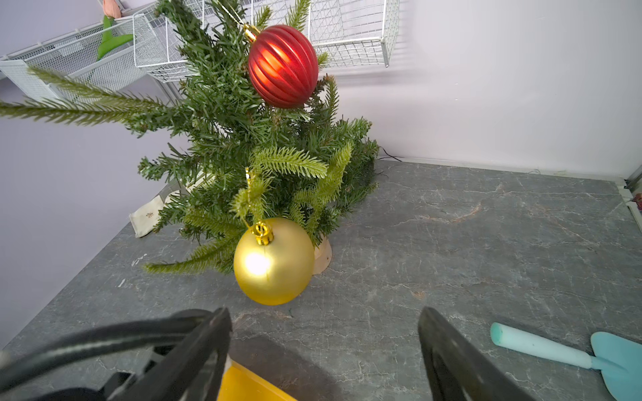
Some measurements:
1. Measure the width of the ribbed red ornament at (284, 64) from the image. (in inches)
Maybe 2.1 in.
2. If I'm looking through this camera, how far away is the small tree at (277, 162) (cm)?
Depth: 19.9 cm.
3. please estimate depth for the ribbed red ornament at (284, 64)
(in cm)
Looks like 16.5 cm.
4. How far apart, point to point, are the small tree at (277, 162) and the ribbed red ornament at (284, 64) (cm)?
About 7.2 cm apart.
